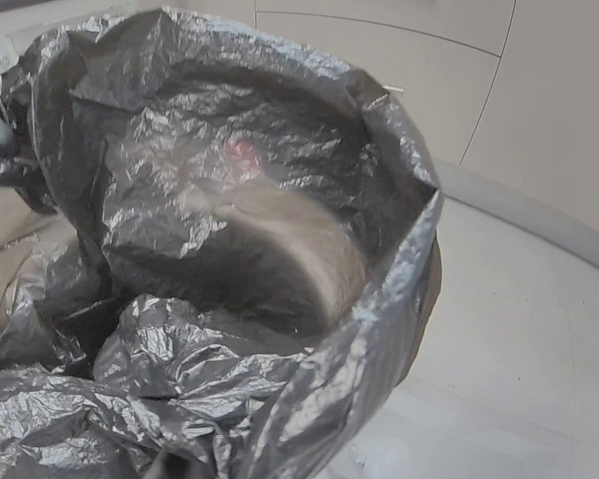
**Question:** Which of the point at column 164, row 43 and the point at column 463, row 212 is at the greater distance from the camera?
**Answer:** the point at column 463, row 212

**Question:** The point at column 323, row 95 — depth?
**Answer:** 11.3 centimeters

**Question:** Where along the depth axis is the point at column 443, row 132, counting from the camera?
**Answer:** 55.1 centimeters

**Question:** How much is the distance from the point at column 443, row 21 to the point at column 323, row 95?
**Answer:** 49.1 centimeters

